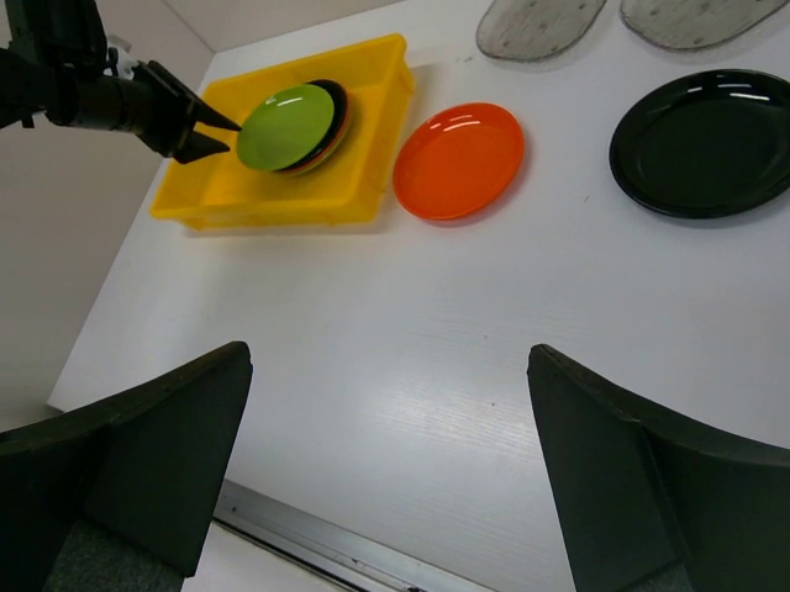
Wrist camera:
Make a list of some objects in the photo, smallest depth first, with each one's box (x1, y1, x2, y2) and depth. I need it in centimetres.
1. black plate: [610, 70, 790, 218]; 41.4 cm
2. orange plate: [394, 104, 525, 220]; 53.7 cm
3. gray speckled tray: [476, 0, 606, 63]; 57.0 cm
4. black plate: [278, 80, 348, 171]; 63.4 cm
5. green plate: [237, 84, 335, 170]; 67.3 cm
6. yellow plastic bin: [151, 35, 414, 229]; 73.9 cm

